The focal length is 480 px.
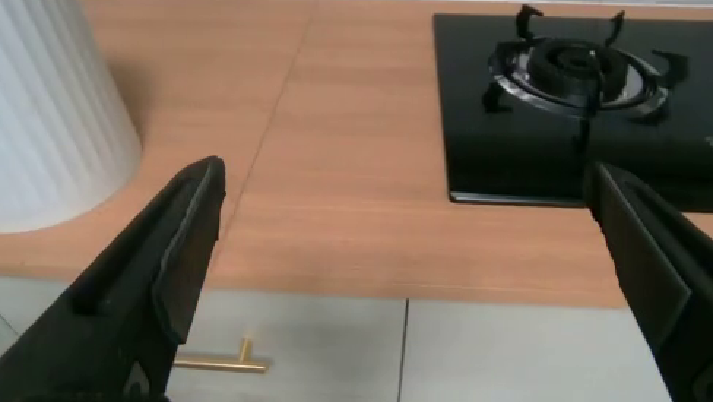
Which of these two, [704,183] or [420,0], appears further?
[420,0]

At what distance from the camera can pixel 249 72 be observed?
23.47 inches

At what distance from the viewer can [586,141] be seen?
1.568ft

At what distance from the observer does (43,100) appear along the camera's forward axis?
35.4cm

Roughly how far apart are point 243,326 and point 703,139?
491 mm

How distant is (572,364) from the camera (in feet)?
1.38

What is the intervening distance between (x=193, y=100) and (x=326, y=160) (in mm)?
191

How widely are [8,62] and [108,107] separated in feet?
0.31

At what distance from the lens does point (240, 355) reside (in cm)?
44.6

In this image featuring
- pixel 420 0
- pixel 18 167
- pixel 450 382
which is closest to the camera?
pixel 18 167

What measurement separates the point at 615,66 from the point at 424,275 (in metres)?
0.38

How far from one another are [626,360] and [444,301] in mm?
190

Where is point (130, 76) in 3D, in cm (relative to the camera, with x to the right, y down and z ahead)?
(-27.6, -15.2, 58.3)

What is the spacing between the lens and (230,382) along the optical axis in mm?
498

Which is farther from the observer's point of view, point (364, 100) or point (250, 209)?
point (364, 100)

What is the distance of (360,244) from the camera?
0.39m

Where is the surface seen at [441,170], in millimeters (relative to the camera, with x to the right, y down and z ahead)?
(81, -30, 453)

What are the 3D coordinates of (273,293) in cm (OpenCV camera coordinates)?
(-6.1, 6.8, 35.8)

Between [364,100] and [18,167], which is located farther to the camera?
[364,100]

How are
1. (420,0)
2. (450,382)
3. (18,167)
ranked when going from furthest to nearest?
(420,0), (450,382), (18,167)

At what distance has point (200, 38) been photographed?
26.08 inches

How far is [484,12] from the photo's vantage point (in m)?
0.74

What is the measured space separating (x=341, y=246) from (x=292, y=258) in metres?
0.04
